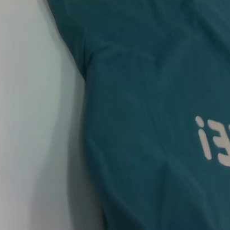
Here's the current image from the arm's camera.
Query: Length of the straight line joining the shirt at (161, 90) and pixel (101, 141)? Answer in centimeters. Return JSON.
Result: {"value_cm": 12.2}
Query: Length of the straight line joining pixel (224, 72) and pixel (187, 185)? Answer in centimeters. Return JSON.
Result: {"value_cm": 24.4}
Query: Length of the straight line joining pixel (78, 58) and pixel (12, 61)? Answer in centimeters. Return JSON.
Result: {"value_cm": 6.2}
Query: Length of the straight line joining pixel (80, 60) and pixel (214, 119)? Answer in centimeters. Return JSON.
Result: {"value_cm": 18.0}
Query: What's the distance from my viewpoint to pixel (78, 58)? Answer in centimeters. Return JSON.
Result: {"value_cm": 29.2}
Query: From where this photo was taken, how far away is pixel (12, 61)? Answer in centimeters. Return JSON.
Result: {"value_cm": 25.0}
